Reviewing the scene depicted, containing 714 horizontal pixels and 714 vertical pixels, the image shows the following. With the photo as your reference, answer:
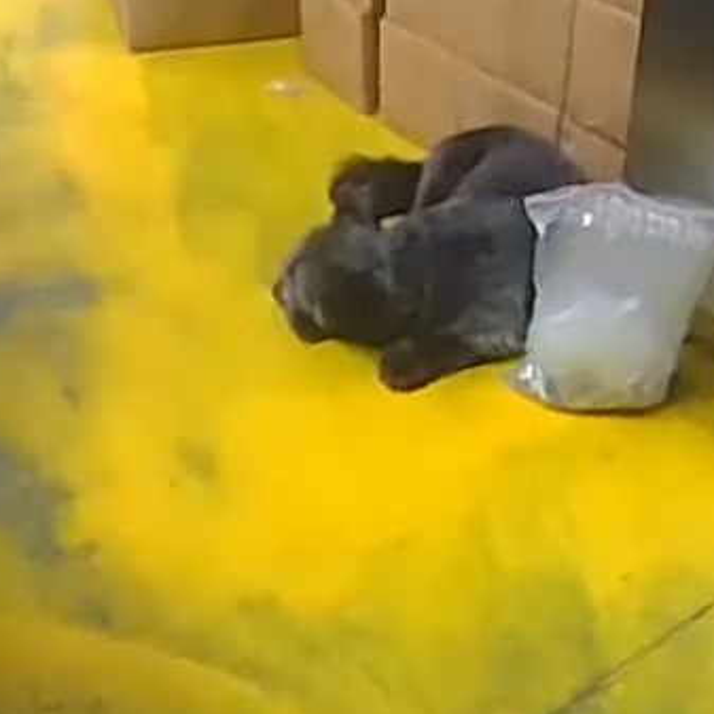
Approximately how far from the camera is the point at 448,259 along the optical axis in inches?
56.75

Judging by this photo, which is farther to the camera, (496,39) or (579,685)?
(496,39)

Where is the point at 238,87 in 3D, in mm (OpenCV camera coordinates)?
(-169, -389, 1972)

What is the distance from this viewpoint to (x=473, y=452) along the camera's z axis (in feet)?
4.441

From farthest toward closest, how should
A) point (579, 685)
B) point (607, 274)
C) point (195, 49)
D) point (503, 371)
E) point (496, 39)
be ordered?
point (195, 49) → point (496, 39) → point (503, 371) → point (607, 274) → point (579, 685)

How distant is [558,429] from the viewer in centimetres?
134.8

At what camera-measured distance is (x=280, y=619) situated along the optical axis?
1173mm

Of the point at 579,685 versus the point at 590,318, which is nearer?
the point at 579,685

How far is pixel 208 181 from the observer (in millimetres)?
1800

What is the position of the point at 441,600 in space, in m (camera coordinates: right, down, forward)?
(0.077, 0.221, 1.202)

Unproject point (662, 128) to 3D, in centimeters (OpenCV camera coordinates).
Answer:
(30.9, -23.2, 133.6)

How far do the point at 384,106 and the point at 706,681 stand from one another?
1.049m

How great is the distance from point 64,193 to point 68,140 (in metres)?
0.117

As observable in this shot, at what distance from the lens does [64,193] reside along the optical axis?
1.805 meters

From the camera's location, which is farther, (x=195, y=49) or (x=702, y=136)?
(x=195, y=49)

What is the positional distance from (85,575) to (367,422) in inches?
13.28

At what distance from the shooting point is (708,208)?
1.272 meters

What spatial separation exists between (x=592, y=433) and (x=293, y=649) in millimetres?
381

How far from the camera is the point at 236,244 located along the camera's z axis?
170.5cm

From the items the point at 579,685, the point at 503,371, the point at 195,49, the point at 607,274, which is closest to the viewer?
the point at 579,685

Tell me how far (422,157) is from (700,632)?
2.592 feet

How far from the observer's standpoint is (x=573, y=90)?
159.4 cm

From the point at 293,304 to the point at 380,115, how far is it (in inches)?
19.35
